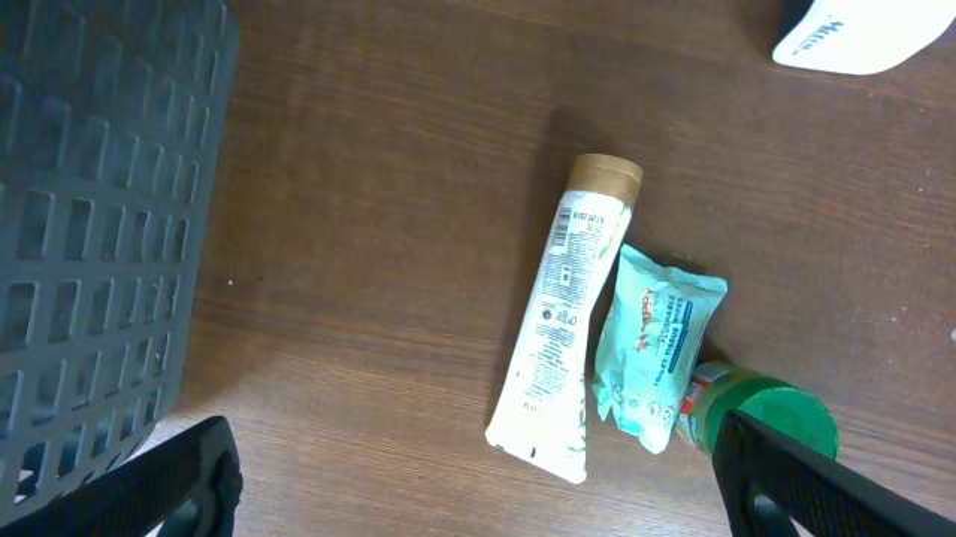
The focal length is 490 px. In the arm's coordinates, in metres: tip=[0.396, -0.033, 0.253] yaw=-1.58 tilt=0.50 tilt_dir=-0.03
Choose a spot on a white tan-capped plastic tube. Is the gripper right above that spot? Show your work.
White tan-capped plastic tube: pixel (535, 427)
Spot straight below the gripper: (473, 330)
Error right in the image ≈ 0.043 m
Error up in the image ≈ -0.063 m
Image right, in the arm's axes = (cos(yaw), sin(yaw)) = (cos(-1.58), sin(-1.58)) = (-0.009, -1.000)
Image up, in the arm's axes = (-sin(yaw), cos(yaw)) = (1.000, -0.009)
Move = error right · image right + error up · image up = 0.043 · (-0.009, -1.000) + (-0.063) · (1.000, -0.009) = (-0.063, -0.042) m
Target = tip + move = (0.396, -0.033) + (-0.063, -0.042) = (0.333, -0.075) m
Distance to move = √((-0.063)² + (-0.042)²) = 0.076 m
Lined up (within 0.02 m)? 0.076 ≥ 0.02, so no
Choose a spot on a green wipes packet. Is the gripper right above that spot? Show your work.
Green wipes packet: pixel (668, 299)
Spot straight below the gripper: (473, 330)
Error right in the image ≈ 0.129 m
Error up in the image ≈ 0.025 m
Image right, in the arm's axes = (cos(yaw), sin(yaw)) = (cos(-1.58), sin(-1.58)) = (-0.009, -1.000)
Image up, in the arm's axes = (-sin(yaw), cos(yaw)) = (1.000, -0.009)
Move = error right · image right + error up · image up = 0.129 · (-0.009, -1.000) + 0.025 · (1.000, -0.009) = (0.024, -0.129) m
Target = tip + move = (0.396, -0.033) + (0.024, -0.129) = (0.420, -0.162) m
Distance to move = √(0.024² + (-0.129)²) = 0.131 m
Lined up (within 0.02 m)? 0.131 ≥ 0.02, so no
